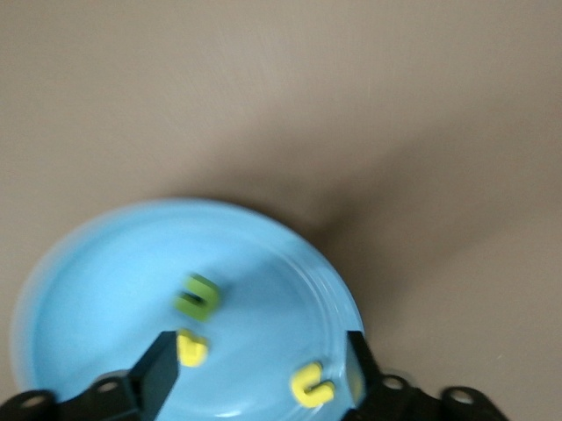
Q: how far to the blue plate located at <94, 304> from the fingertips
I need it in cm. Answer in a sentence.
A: Measured from the fingertips, the blue plate located at <94, 304> is 10.7 cm away.
